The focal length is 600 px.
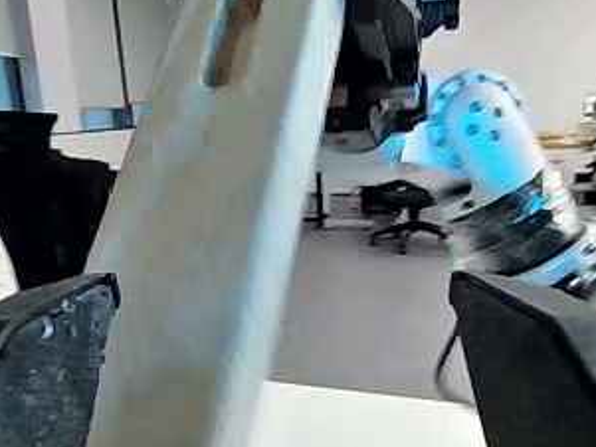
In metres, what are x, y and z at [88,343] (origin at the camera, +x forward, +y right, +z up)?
(0.087, -0.031, -0.018)

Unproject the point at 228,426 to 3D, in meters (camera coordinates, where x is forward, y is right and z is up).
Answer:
(0.114, -0.013, -0.039)

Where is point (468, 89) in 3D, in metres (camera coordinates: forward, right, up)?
(0.338, 0.093, 0.073)

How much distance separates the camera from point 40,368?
71 mm

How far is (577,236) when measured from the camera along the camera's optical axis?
1.143 feet

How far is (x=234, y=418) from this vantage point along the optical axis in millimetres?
117

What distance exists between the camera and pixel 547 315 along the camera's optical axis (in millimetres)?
74

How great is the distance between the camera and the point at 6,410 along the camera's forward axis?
6.3cm

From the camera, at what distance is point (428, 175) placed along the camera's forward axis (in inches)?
13.56

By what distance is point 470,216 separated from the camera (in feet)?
1.148

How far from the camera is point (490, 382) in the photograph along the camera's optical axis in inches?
3.45

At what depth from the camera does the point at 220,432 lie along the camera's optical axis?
0.368ft
